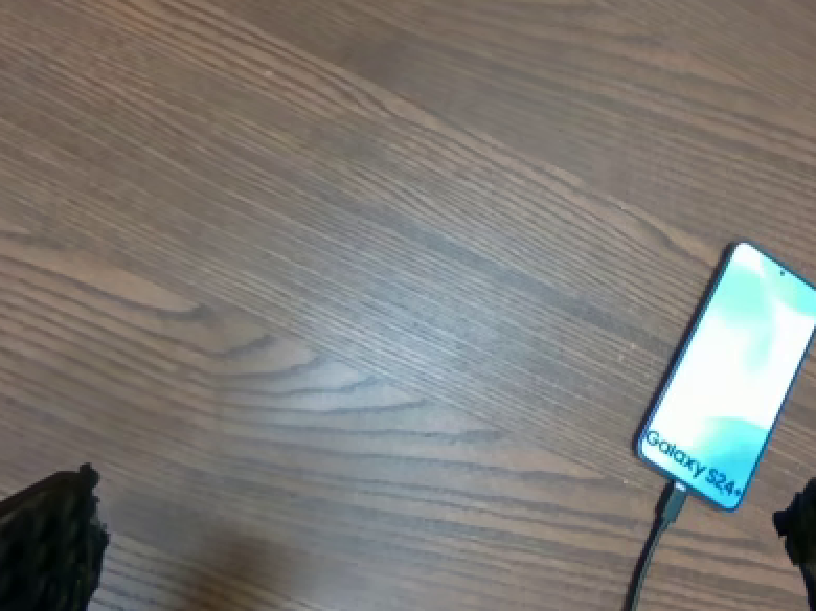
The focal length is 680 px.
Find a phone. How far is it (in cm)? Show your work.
Location: (710, 419)
Opposite edges: (682, 484), (784, 269)
Size in pixels = √((784 - 682)² + (484 - 269)²) = 238 px
Physical size ≈ 15.4 cm
Depth = focal length × physical size / size in pixels = 680 × 15.4 / 238 = 44.0 cm
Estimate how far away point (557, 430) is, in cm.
40.0
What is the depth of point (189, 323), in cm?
36.8
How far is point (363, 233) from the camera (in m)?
0.395
